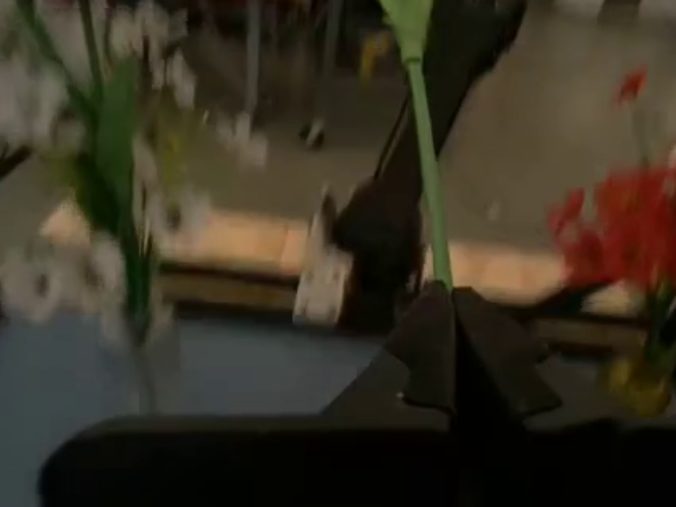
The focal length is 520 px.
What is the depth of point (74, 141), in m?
0.280
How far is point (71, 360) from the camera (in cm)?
48.1
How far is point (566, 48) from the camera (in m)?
5.001
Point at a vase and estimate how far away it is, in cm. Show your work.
Pixel: (640, 386)
Edge pixels: (606, 367), (669, 404)
Size in pixels = √((669 - 606)² + (404 - 367)²) = 73 px
Actual size ≈ 6.1 cm
Depth = focal length × actual size / size in pixels = 520 × 6.1 / 73 = 43.5 cm
